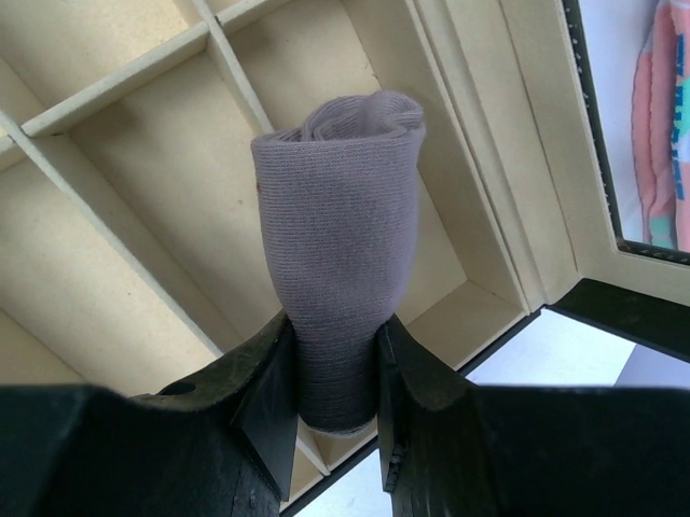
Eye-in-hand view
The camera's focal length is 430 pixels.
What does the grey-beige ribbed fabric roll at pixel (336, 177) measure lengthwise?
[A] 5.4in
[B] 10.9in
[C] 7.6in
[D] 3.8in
D
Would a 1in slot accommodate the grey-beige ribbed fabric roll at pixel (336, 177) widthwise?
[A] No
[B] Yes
A
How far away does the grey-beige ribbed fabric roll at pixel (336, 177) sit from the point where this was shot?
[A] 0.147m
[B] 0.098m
B
